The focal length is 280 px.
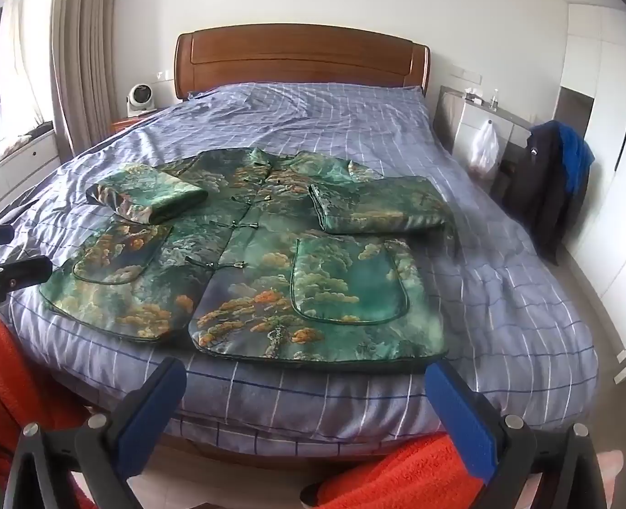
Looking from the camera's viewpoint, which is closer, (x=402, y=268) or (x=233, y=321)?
(x=233, y=321)

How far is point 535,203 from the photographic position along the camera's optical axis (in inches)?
51.74

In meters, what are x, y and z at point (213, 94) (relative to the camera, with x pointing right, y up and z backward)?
(-0.629, 1.056, -1.525)

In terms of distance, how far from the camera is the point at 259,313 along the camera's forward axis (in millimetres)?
288

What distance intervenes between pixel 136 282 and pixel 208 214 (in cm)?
17.4

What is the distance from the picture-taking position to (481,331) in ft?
1.061

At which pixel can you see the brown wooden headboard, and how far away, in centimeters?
(301, 57), 155.8 centimeters

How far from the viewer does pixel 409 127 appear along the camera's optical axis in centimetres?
128.9

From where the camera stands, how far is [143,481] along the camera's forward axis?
1.521ft

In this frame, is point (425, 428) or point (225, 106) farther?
point (225, 106)

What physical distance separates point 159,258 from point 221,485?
0.608 metres

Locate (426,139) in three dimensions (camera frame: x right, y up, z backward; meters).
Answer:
(0.542, 0.555, -1.183)

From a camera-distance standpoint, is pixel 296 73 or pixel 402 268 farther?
pixel 296 73

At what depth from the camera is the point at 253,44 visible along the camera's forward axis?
150.1cm

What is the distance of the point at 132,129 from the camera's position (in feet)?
3.443

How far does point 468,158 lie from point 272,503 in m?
2.019

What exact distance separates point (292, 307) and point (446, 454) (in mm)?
231

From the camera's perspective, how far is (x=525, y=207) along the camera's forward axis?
1345 mm
